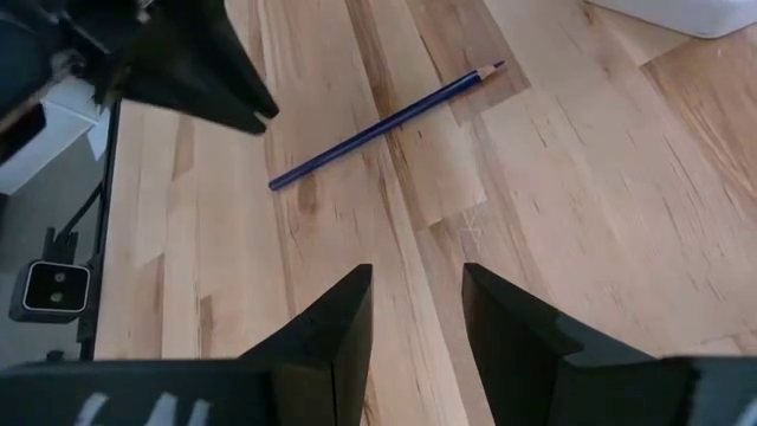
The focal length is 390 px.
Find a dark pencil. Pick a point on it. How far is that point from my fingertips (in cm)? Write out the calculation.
Where the fingertips would meet: pixel (422, 279), depth ≈ 10.9 cm
Dark pencil: pixel (474, 77), depth ≈ 22.1 cm
Forward = object depth − fingertip depth = 22.1 − 10.9 = 11.2 cm
Right of the fingertips ≈ 4.1 cm
Down from the fingertips ≈ -9.7 cm
Total distance = √(forward² + right² + down²) = √(11.2² + 4.1² + (-9.7)²) = 15.4 cm
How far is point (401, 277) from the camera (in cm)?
20.9
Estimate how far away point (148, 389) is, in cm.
3.5
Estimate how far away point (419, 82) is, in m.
0.245
